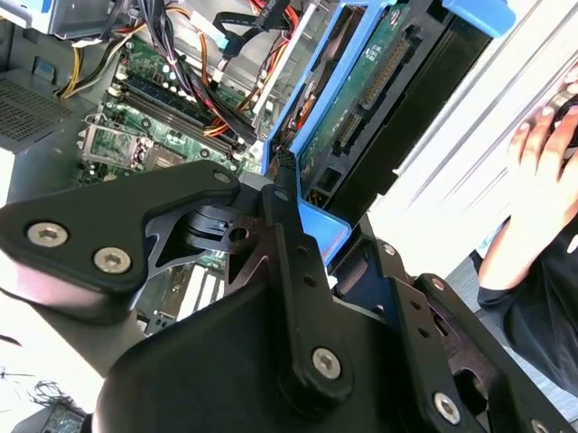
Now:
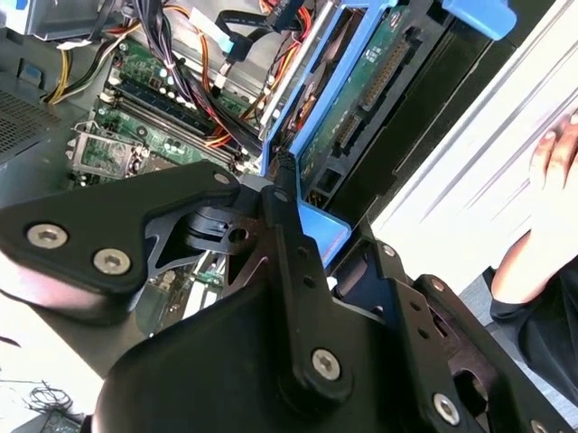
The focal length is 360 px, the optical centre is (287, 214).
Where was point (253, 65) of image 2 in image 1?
[248, 61]
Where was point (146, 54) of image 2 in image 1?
[150, 52]
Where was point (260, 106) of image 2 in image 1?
[254, 99]
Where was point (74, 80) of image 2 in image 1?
[84, 76]
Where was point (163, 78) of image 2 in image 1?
[166, 73]
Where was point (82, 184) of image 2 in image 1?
[91, 173]
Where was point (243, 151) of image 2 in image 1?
[239, 140]
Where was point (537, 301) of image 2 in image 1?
[521, 287]
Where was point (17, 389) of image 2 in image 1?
[22, 382]
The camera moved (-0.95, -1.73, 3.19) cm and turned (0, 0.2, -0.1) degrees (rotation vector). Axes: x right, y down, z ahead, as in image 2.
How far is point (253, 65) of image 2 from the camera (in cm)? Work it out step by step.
Match in image 1: (248, 61)
Lens distortion: small
With the camera's turn undone = (248, 61) rotated by (0, -0.2, 0.1) degrees = (247, 61)
Shift in x = 247 - 253 = -6 px, too small to triangulate
Estimated depth ~ 36.9 cm
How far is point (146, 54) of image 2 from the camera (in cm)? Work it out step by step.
Match in image 1: (150, 52)
Lens distortion: small
With the camera's turn undone = (150, 52) rotated by (0, -0.2, 0.1) degrees = (149, 52)
Shift in x = 149 - 146 = 3 px, too small to triangulate
Estimated depth ~ 34.9 cm
